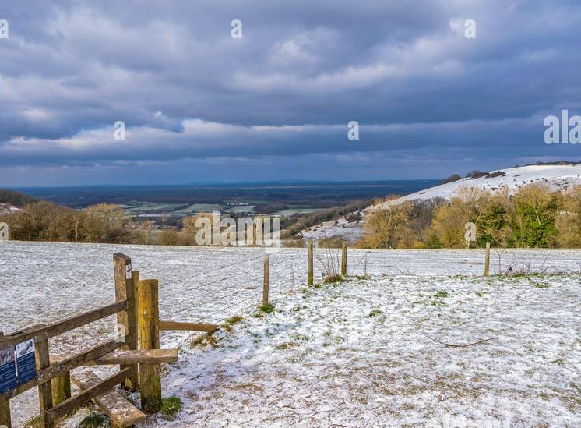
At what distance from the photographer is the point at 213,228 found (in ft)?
156

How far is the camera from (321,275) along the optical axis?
18.8 meters

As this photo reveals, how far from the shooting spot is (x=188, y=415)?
21.5 ft

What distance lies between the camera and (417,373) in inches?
331

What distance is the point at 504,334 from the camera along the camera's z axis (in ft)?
35.1

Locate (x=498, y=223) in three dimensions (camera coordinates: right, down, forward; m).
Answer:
(25.47, 1.61, 58.77)

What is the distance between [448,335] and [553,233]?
173ft

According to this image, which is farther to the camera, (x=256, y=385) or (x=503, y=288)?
(x=503, y=288)

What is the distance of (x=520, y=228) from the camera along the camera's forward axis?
188 feet

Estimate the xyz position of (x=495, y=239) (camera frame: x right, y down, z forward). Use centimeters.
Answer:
(2502, 362, 5827)

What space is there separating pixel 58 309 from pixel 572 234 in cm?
5865

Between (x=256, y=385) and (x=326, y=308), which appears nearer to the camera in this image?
(x=256, y=385)

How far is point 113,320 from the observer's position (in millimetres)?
12246

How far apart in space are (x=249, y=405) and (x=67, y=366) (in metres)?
3.06

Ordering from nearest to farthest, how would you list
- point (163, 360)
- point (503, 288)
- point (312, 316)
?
point (163, 360) < point (312, 316) < point (503, 288)

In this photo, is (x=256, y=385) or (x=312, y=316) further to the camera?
(x=312, y=316)

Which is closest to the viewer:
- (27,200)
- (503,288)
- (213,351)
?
(213,351)

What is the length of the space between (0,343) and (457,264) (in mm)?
26428

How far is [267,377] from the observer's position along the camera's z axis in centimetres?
808

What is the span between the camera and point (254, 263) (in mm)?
25485

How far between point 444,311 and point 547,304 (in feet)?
10.6

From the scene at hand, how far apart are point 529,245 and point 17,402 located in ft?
194

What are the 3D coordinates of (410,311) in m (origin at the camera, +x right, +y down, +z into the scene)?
(3.34, 2.82, 12.74)
